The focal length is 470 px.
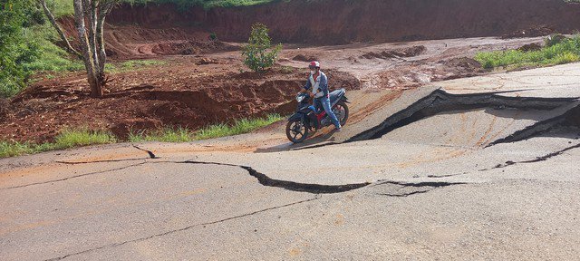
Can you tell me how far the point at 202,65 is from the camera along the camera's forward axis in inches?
907

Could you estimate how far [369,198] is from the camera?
4.80 m

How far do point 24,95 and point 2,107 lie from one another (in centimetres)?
135

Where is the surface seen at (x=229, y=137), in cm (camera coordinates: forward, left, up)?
(1147, 148, -17)

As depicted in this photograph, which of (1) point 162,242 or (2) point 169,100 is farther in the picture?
(2) point 169,100

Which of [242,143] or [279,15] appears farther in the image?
[279,15]

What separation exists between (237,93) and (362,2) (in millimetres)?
25990

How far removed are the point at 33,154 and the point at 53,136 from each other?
2290 mm

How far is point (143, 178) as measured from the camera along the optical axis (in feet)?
21.5

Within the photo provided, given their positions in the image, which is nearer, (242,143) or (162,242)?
(162,242)

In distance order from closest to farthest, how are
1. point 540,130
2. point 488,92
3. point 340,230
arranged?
point 340,230 → point 540,130 → point 488,92

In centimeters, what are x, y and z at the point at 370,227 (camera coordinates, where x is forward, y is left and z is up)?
(412, -71, -85)

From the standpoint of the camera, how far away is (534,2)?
31500 mm

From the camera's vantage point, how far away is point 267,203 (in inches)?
197

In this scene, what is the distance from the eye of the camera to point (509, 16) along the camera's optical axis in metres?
31.6

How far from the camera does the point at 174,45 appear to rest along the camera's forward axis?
110 feet

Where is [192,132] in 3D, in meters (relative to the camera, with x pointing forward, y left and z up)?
(12.94, 2.69, -0.06)

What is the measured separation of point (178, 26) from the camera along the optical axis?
40.5 meters

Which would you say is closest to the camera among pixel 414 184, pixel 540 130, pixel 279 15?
pixel 414 184

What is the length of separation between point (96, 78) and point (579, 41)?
17.1m

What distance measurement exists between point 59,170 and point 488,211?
21.1 feet

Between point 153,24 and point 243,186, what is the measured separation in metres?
36.8

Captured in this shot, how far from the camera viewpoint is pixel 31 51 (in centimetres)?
1369
